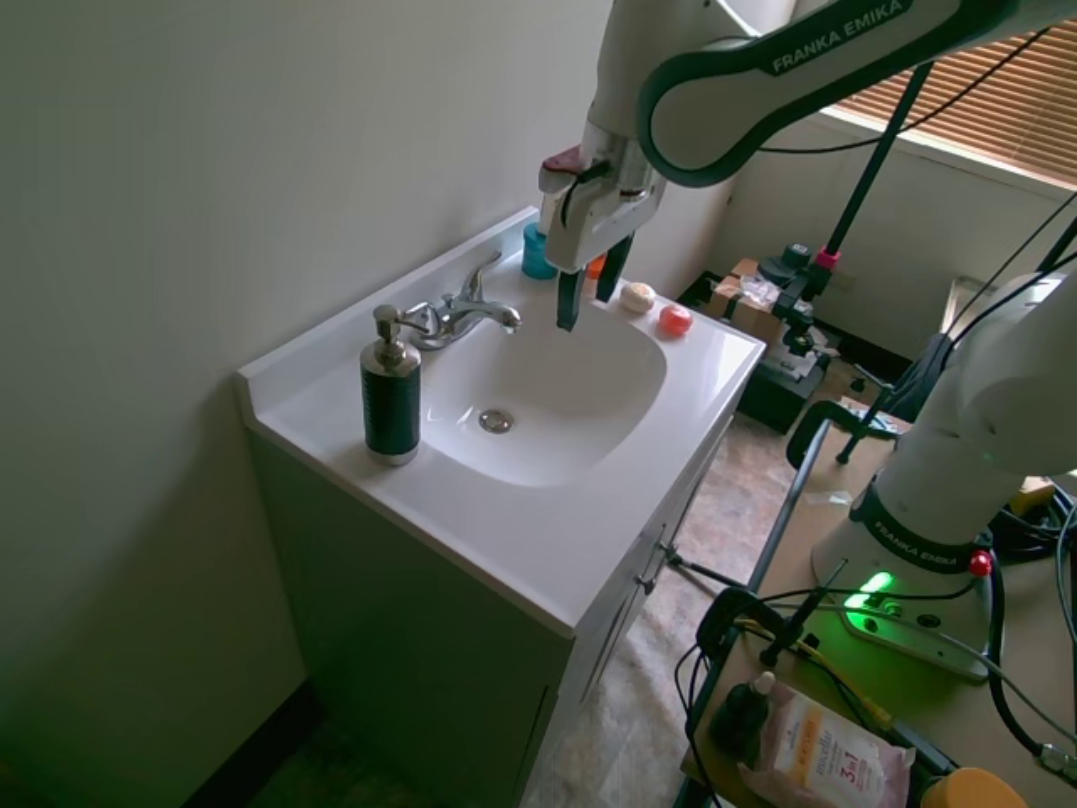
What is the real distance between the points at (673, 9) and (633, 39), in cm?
4.0
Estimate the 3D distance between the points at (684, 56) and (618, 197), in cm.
14.2
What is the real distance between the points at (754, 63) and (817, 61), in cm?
4.2
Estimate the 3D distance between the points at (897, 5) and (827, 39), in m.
0.044
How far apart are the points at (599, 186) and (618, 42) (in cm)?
12.6
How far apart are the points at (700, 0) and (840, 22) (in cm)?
15.4
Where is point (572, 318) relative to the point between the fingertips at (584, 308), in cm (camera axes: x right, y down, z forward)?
-1.7, 1.8, -4.6
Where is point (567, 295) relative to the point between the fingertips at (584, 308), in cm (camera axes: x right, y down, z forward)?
-2.3, -0.6, -6.5
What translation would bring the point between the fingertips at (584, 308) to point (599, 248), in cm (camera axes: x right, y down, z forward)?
0.9, -4.9, -10.4
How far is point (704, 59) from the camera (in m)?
0.504
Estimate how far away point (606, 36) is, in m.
0.605
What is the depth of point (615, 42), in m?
0.595
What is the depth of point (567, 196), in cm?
62.7
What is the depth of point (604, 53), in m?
0.609
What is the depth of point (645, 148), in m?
0.553
